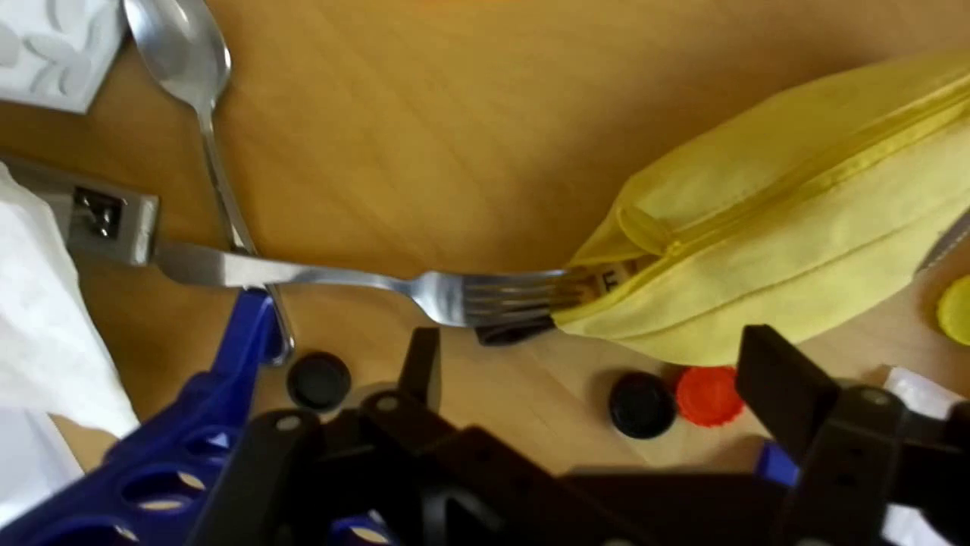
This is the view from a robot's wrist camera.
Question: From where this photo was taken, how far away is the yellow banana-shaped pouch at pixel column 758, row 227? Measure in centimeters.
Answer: Around 20.8cm

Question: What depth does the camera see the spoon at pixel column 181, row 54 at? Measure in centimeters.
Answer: Around 26.1cm

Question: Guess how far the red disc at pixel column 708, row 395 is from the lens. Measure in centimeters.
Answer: Around 25.6cm

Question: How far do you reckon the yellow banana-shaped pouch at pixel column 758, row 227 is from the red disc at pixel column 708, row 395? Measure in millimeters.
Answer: Around 87mm

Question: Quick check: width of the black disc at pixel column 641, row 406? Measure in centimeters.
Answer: Around 3.1cm

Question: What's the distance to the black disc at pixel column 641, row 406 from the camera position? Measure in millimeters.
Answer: Around 261mm

